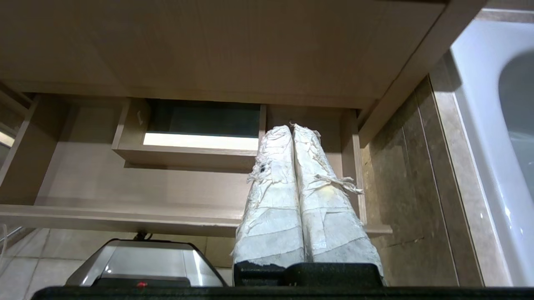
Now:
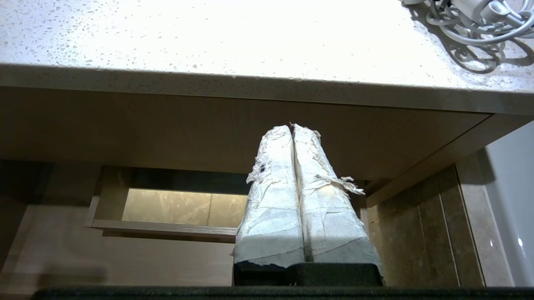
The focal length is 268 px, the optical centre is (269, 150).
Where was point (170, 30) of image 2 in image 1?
out of view
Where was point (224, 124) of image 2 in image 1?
[240, 26]
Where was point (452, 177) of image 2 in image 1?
[427, 88]
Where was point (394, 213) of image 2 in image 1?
[383, 145]
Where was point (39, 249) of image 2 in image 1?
[69, 178]
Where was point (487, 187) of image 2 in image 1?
[455, 93]
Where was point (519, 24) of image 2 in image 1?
out of view
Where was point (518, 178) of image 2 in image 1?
[481, 86]
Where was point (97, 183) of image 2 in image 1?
[122, 114]
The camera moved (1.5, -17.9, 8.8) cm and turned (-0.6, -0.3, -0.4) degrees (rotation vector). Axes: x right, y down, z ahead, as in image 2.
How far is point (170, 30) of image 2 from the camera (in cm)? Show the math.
Match in image 1: out of view, so can't triangulate
Depth ≈ 24.6 cm
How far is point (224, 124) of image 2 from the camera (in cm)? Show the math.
Match in image 1: (240, 26)
Lens distortion: small
Corrected for the turn = (240, 26) rotated by (0.6, 0.3, 0.4) degrees = (242, 22)
Shift in y = 22 - 124 = -102 px
Pixels from centre = 22 - 150 = -128 px
Depth = (focal length · move down - pixels from centre · move ahead) / shift = (268 · (-17.9) - (-128) · 8.8) / (-102) = (-4797.2 - (-1126.4)) / (-102) = -3670.8 / (-102) = 36.0 cm
